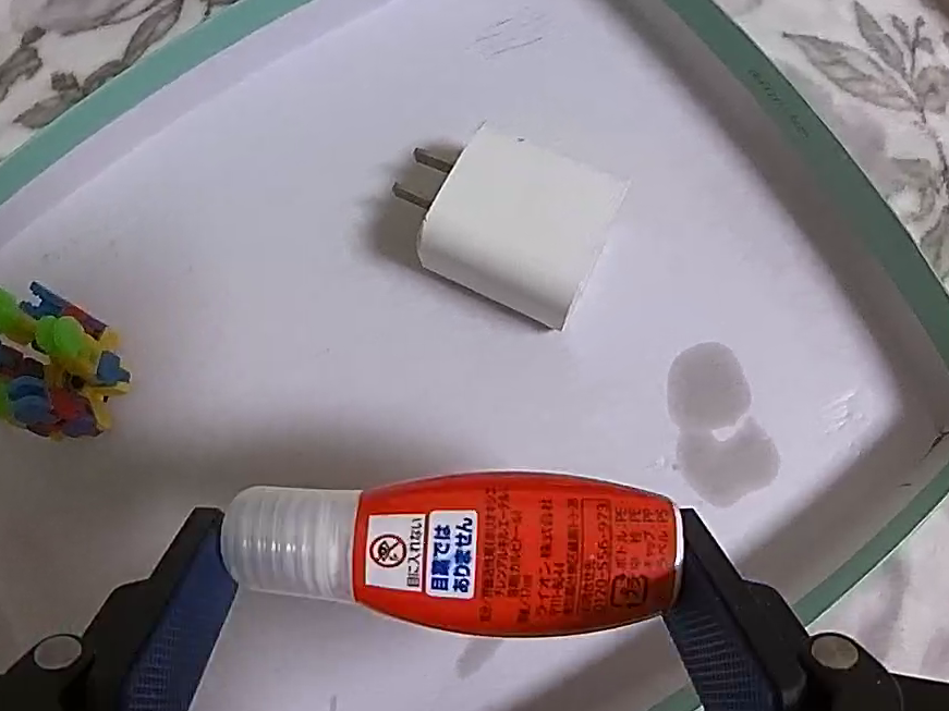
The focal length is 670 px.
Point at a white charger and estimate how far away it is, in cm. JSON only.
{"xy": [516, 221], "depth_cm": 15.9}
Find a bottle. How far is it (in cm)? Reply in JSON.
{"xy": [481, 555], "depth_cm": 9.8}
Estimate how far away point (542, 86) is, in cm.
19.9
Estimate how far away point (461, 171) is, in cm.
16.3
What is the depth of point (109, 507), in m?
0.18
